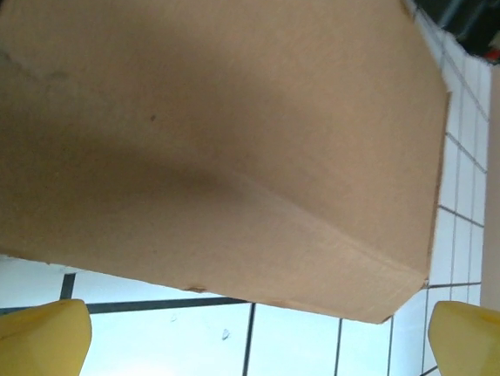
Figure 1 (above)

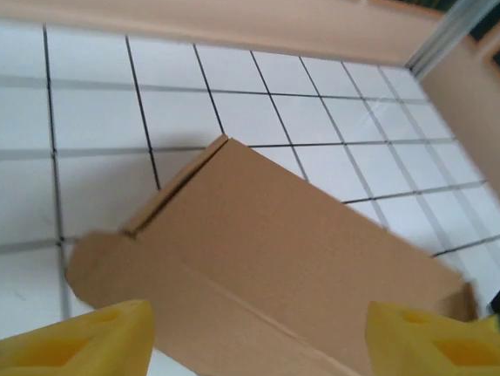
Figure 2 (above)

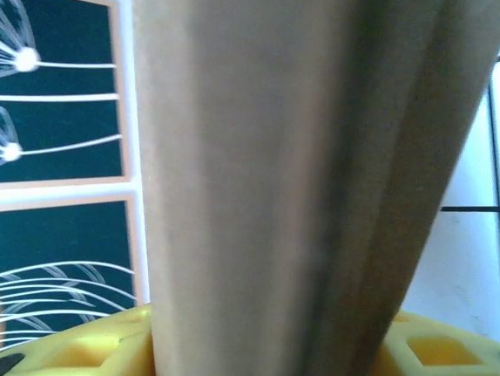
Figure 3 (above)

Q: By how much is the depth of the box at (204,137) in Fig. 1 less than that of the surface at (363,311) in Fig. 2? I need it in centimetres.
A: 14.8 cm
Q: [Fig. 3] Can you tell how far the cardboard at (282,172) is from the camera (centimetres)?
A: 4.8 cm
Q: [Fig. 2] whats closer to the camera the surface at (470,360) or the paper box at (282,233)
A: The surface at (470,360)
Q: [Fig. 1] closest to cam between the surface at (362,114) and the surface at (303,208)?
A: The surface at (303,208)
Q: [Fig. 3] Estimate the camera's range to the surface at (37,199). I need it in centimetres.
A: 54.8 cm
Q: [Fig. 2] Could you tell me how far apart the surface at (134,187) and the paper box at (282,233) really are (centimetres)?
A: 18.3 cm
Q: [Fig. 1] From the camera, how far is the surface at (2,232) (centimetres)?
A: 9.5 cm
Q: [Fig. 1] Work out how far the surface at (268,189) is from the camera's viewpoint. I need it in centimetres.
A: 12.5 cm
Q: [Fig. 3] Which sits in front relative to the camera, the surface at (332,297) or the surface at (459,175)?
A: The surface at (332,297)
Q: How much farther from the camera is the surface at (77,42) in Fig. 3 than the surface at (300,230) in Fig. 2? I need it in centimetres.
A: 30.3 cm
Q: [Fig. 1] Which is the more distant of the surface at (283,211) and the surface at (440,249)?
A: The surface at (440,249)
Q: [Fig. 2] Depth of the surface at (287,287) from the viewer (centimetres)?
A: 24.4 cm
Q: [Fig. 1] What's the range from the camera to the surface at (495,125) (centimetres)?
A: 68.7 cm
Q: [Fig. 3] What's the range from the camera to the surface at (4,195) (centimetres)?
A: 52.5 cm
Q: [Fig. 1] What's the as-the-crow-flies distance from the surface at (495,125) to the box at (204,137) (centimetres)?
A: 78.2 cm
